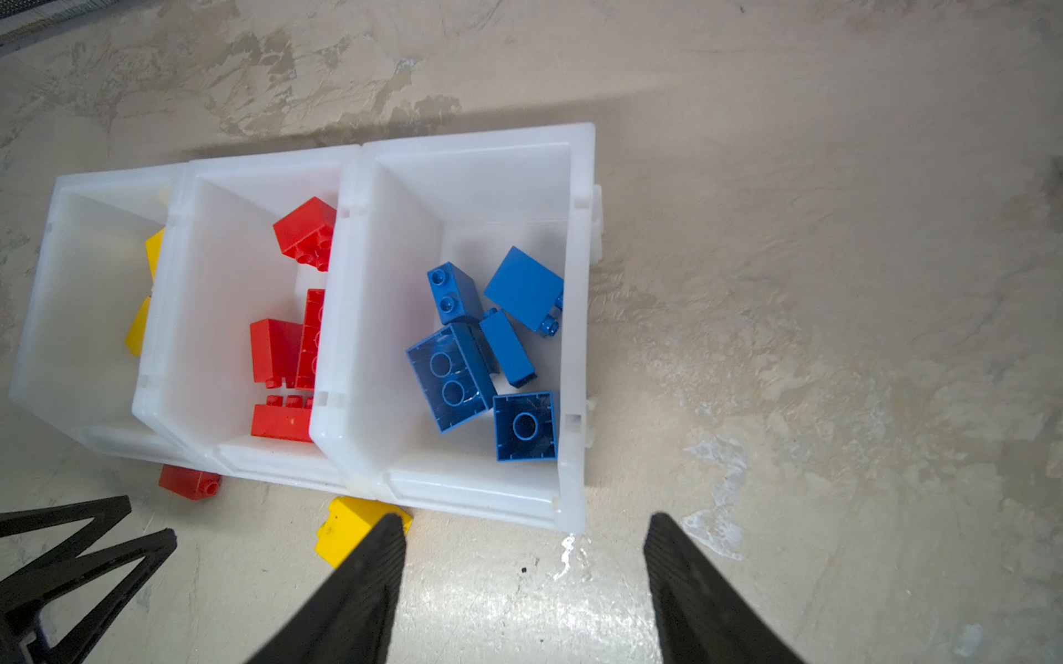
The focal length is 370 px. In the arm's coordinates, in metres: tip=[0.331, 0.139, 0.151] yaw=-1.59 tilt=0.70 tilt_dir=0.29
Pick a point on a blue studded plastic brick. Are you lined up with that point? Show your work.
Blue studded plastic brick: pixel (448, 365)
Going straight down, the gripper lands at: (566, 488)
Offset right in the picture ~ -0.068 m
Offset up in the picture ~ 0.054 m
Picture right, in the arm's axes = (cos(yaw), sin(yaw)) = (cos(-1.59), sin(-1.59)) = (-0.019, -1.000)
Picture up, in the arm's axes = (-sin(yaw), cos(yaw)) = (1.000, -0.019)
Move = offset right * picture right + offset up * picture up = -0.068 * (-0.019, -1.000) + 0.054 * (1.000, -0.019) = (0.055, 0.067) m
New position = tip + move = (0.331, 0.139) + (0.055, 0.067) = (0.386, 0.206) m
Length of the move = sqrt(0.055**2 + 0.067**2) = 0.087 m
Lined up (within 0.02 m)? 0.087 >= 0.02, so no
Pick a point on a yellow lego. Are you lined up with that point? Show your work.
Yellow lego: pixel (356, 515)
Going straight down, the gripper lands at: (566, 488)
Offset right in the picture ~ -0.131 m
Offset up in the picture ~ -0.028 m
Picture right, in the arm's axes = (cos(yaw), sin(yaw)) = (cos(-1.59), sin(-1.59)) = (-0.019, -1.000)
Picture up, in the arm's axes = (-sin(yaw), cos(yaw)) = (1.000, -0.019)
Move = offset right * picture right + offset up * picture up = -0.131 * (-0.019, -1.000) + (-0.028) * (1.000, -0.019) = (-0.026, 0.132) m
New position = tip + move = (0.331, 0.139) + (-0.026, 0.132) = (0.305, 0.271) m
Length of the move = sqrt((-0.026)**2 + 0.132**2) = 0.135 m
Lined up (within 0.02 m)? 0.135 >= 0.02, so no
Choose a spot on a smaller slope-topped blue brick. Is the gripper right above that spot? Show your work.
Smaller slope-topped blue brick: pixel (455, 294)
Going straight down, the gripper lands at: (566, 488)
Offset right in the picture ~ -0.065 m
Offset up in the picture ~ 0.091 m
Picture right, in the arm's axes = (cos(yaw), sin(yaw)) = (cos(-1.59), sin(-1.59)) = (-0.019, -1.000)
Picture up, in the arm's axes = (-sin(yaw), cos(yaw)) = (1.000, -0.019)
Move = offset right * picture right + offset up * picture up = -0.065 * (-0.019, -1.000) + 0.091 * (1.000, -0.019) = (0.092, 0.063) m
New position = tip + move = (0.331, 0.139) + (0.092, 0.063) = (0.423, 0.202) m
Length of the move = sqrt(0.092**2 + 0.063**2) = 0.112 m
Lined up (within 0.02 m)? 0.112 >= 0.02, so no
